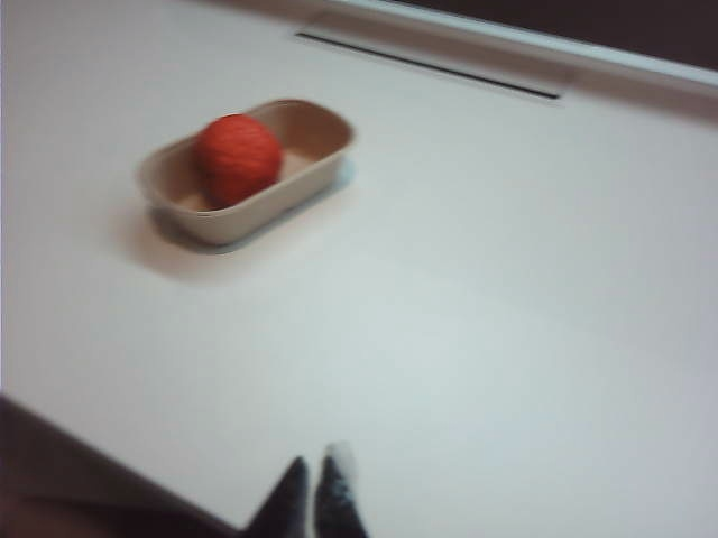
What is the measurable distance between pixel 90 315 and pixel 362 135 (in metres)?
0.320

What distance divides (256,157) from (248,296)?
11.5 centimetres

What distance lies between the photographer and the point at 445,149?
0.539 metres

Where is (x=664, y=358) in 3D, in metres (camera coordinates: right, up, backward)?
(0.213, -0.065, -0.366)

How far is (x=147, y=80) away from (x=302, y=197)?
311mm

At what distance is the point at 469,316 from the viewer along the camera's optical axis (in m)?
0.386

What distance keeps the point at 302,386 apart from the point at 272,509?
10.38 inches

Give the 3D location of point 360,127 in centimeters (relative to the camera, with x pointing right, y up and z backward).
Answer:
(-0.5, 15.5, -56.3)

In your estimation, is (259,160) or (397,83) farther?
(397,83)

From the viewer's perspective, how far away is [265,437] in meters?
0.315

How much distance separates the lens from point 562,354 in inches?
14.34

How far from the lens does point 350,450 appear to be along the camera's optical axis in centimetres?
31.1

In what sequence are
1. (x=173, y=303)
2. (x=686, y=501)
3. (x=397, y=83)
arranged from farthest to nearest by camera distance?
(x=397, y=83), (x=173, y=303), (x=686, y=501)

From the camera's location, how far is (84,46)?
676mm

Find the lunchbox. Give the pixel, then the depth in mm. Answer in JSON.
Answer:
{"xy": [249, 218], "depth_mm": 408}

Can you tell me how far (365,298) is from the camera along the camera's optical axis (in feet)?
1.293

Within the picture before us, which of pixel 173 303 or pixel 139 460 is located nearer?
pixel 139 460

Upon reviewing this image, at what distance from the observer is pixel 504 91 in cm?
63.0

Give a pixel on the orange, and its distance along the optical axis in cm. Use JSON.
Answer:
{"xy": [237, 159], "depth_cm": 41.2}
